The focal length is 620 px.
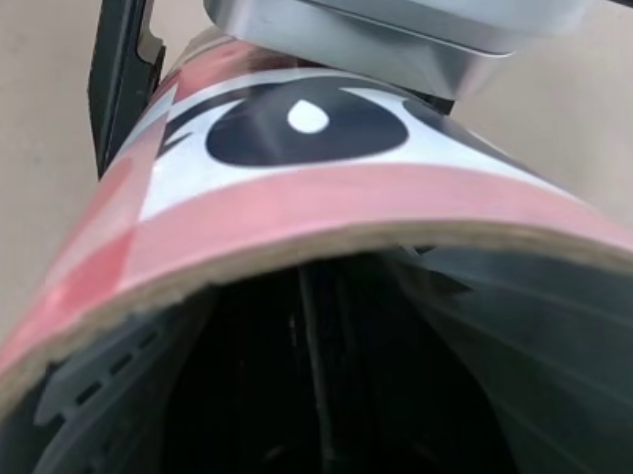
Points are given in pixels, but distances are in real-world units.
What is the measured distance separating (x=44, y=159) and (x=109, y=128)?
5.5cm

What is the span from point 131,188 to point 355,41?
0.113 ft

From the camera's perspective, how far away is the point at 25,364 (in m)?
0.038

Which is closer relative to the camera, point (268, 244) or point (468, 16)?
point (268, 244)

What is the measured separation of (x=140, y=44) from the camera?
134 mm

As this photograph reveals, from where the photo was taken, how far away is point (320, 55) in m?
0.076

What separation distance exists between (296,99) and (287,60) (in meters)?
0.019

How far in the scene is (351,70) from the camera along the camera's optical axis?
7.8 cm

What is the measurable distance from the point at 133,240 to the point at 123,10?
99 mm

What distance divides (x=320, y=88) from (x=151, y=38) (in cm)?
8.6

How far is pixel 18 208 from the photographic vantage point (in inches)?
7.07

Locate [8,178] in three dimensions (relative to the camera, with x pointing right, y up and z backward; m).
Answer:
(-0.096, 0.018, -0.182)

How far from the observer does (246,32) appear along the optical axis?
0.075m

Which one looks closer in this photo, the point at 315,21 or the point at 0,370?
the point at 0,370

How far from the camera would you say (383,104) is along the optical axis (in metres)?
0.062

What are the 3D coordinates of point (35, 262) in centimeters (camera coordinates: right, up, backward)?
(-8.3, -0.8, -17.6)

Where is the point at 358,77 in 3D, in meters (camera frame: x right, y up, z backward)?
(0.005, 0.020, -0.075)

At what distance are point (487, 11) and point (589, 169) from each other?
19.3cm

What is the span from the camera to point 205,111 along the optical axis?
0.066 metres

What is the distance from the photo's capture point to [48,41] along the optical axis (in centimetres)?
19.9

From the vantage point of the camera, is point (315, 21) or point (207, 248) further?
point (315, 21)
